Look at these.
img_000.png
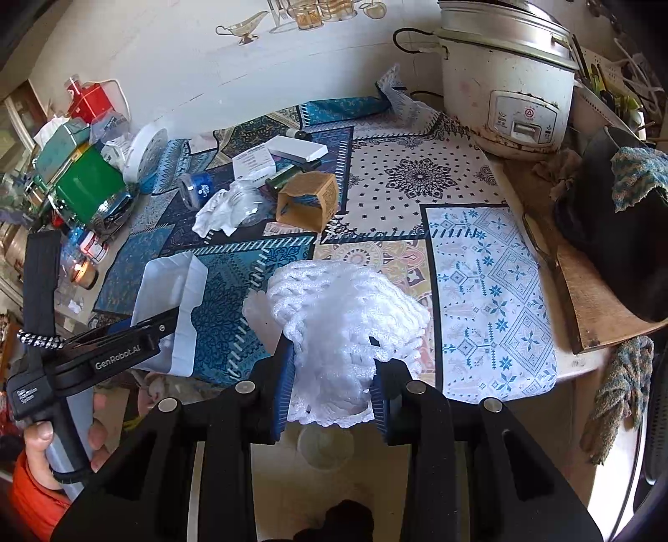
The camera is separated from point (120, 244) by 478 mm.
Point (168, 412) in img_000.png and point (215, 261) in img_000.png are 303 mm apart.
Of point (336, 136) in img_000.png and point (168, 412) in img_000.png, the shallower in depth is point (168, 412) in img_000.png.
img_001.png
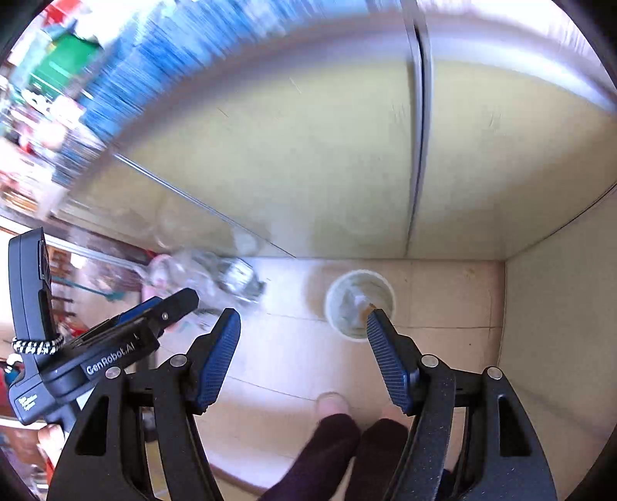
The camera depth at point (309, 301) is 742 mm.
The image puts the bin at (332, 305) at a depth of 593 mm.
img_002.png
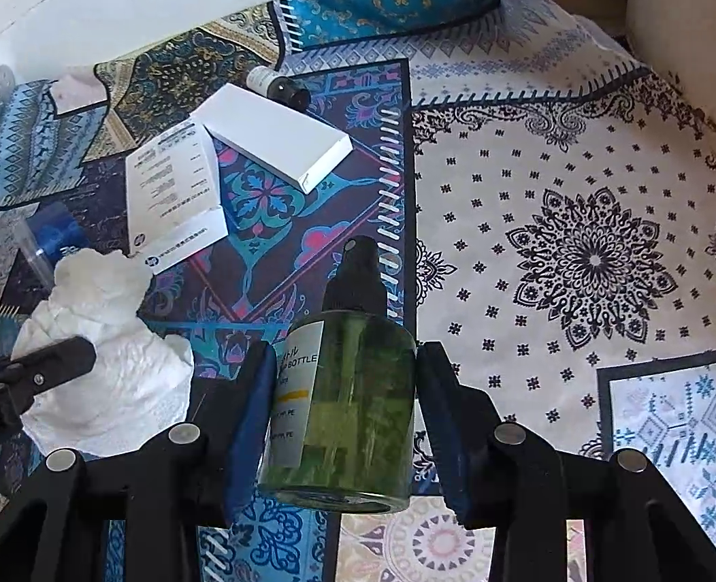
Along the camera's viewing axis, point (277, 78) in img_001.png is 107 mm out.
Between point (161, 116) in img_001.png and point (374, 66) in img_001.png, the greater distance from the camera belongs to point (161, 116) in img_001.png.
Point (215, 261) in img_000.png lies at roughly 337 mm from the camera.
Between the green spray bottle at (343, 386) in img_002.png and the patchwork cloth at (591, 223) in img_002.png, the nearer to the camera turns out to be the green spray bottle.
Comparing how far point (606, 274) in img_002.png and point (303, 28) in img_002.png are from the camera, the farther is point (303, 28) in img_002.png.
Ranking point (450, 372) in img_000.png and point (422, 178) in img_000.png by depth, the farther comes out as point (422, 178) in img_000.png.
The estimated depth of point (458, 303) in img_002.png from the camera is 223 mm.
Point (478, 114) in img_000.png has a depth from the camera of 278 mm.
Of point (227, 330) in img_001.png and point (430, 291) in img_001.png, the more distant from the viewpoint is point (430, 291) in img_001.png.
